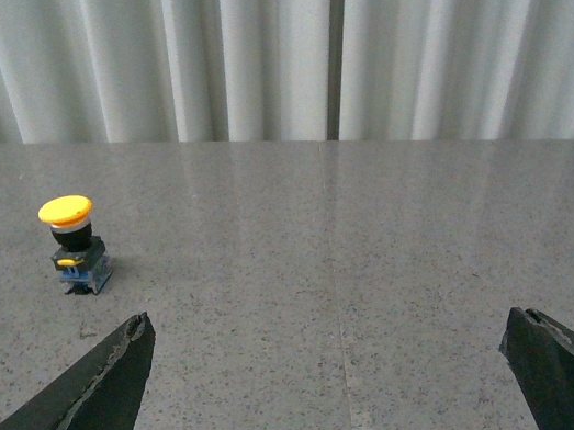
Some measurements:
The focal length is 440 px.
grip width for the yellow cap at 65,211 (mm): 36
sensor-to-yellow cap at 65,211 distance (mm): 335
